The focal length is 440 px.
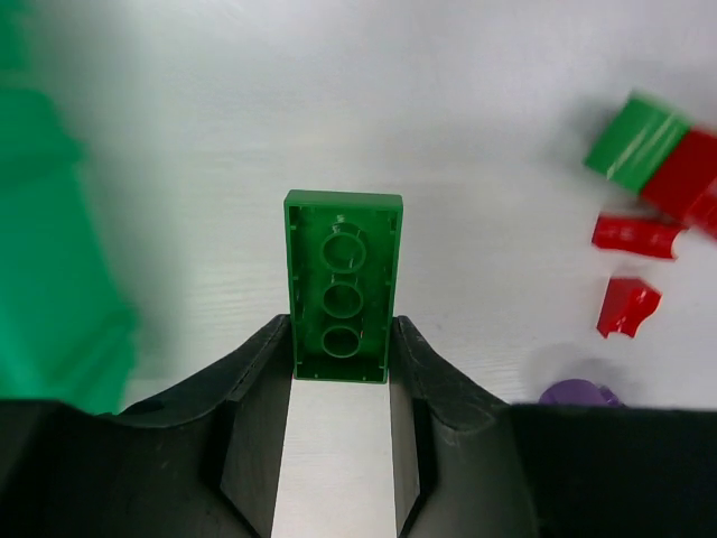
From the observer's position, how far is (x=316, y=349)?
144mm

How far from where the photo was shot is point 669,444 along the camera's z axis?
0.03 metres

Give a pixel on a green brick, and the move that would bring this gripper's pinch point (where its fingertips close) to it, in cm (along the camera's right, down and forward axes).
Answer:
(342, 283), offset (0.2, -1.5, -2.3)

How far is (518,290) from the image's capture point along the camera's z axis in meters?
0.23

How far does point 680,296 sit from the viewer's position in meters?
0.23

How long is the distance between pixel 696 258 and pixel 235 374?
0.23 metres

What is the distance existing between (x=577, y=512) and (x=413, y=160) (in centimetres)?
18.4

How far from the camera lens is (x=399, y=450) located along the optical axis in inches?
4.03

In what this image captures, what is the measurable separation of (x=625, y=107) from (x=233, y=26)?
159 millimetres

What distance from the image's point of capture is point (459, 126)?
193 mm

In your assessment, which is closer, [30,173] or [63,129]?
[30,173]

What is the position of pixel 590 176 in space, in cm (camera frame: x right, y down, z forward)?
(11.0, -4.6, 20.1)

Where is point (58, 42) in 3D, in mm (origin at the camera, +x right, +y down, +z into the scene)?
(-124, -98, 182)

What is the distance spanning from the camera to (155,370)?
0.25 metres

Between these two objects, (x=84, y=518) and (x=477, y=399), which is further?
(x=477, y=399)

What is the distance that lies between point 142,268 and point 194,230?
3.7 centimetres

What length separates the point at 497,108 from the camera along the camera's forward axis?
19.0 centimetres

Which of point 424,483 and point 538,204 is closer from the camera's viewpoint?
point 424,483
